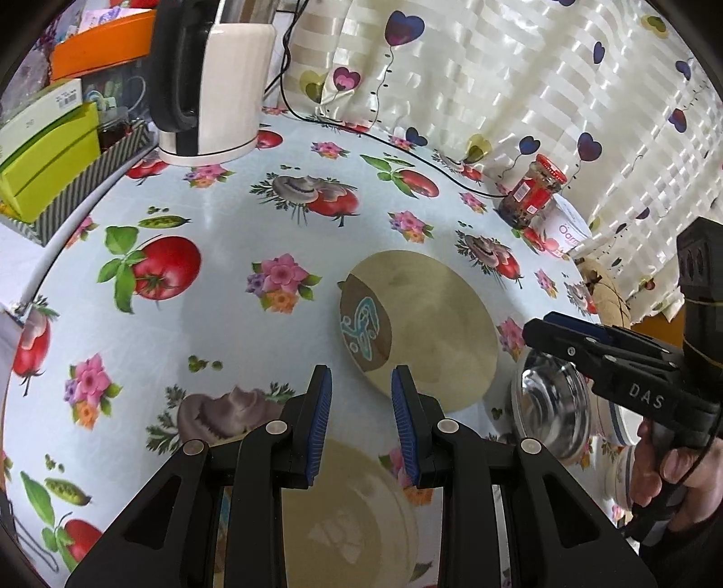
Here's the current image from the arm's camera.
> which is nearer, the white kettle near (226, 91) or point (532, 273)
1) the white kettle near (226, 91) 2) point (532, 273)
1
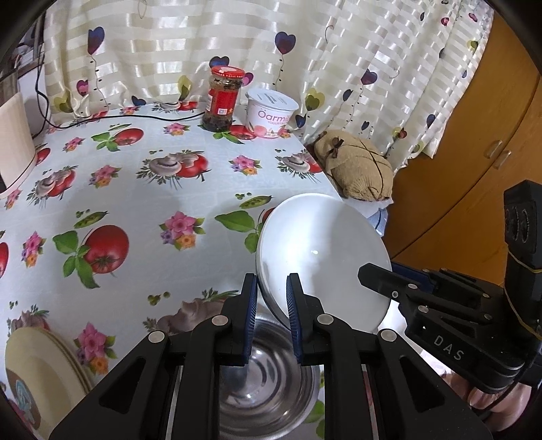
> which is nearer, the table near (136, 203) or point (380, 86)
1) point (380, 86) 2) the table near (136, 203)
2
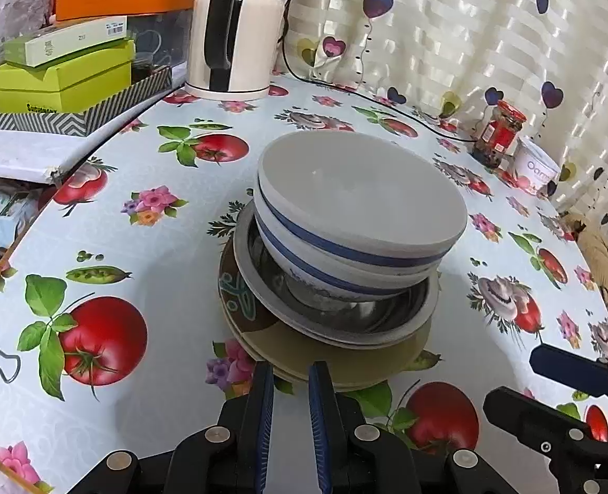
> which is nearer, point (143, 260) or point (167, 40)
1) point (143, 260) 2) point (167, 40)
1
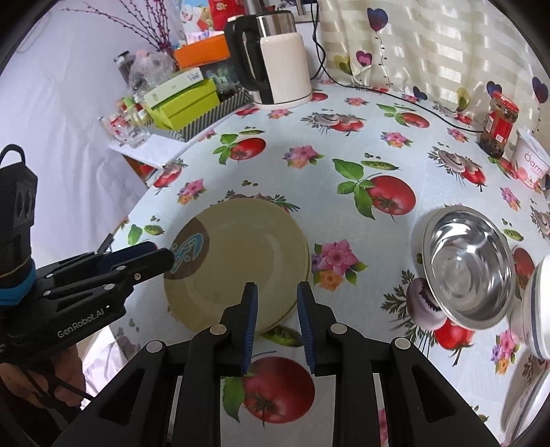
> which is nearer, point (187, 305) or the tomato-print tablecloth near (378, 144)
1) point (187, 305) 2) the tomato-print tablecloth near (378, 144)
1
